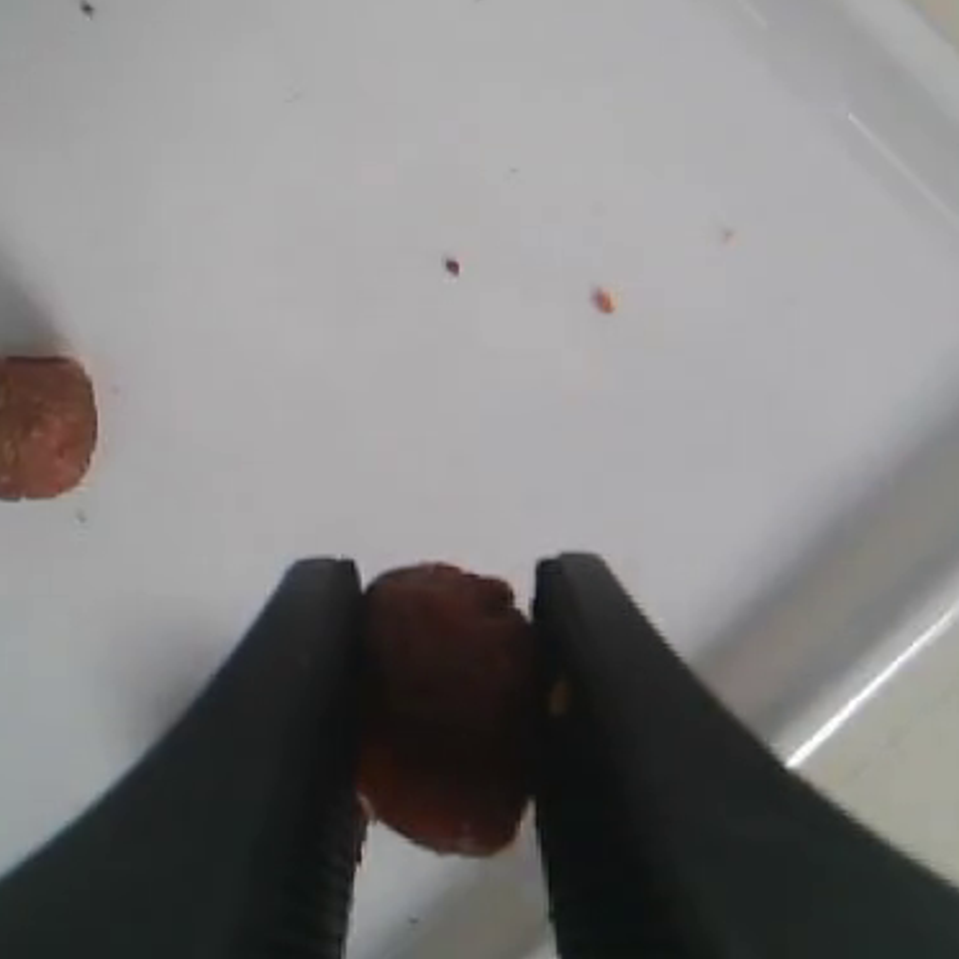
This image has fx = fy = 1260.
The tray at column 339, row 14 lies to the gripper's left.
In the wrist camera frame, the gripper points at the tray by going up.
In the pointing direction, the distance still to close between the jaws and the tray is 9.6 centimeters.
